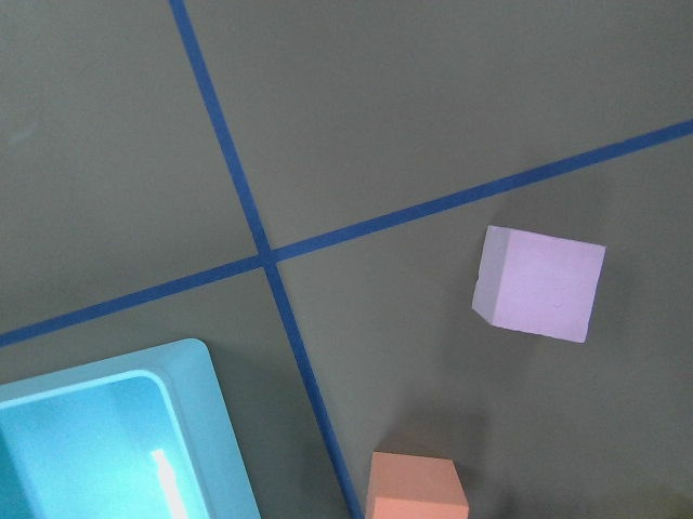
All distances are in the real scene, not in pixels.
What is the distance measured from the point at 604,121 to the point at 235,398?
0.34 m

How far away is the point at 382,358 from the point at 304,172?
149mm

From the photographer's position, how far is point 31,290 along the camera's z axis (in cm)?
37.6

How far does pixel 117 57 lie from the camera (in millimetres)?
352

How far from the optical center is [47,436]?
384 mm

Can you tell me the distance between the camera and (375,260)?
0.37 meters

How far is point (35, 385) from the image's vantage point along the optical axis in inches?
13.00

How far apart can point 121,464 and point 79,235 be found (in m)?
0.18

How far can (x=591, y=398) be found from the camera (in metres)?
0.38

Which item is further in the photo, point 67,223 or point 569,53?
point 67,223

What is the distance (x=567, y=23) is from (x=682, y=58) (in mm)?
83

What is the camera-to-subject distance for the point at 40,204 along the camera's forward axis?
368mm

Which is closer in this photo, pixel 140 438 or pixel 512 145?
pixel 512 145

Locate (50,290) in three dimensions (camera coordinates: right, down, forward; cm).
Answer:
(-22.2, 2.2, 37.6)

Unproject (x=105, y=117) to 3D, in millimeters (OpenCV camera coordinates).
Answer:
(-172, -103, 358)

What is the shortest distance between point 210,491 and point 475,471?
0.20 m

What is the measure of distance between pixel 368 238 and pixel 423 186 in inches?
2.13

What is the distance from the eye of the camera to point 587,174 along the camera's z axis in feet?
1.17

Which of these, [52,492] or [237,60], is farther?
[52,492]

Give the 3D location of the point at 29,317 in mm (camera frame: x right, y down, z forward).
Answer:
(-240, 42, 379)

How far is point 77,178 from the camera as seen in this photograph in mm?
364
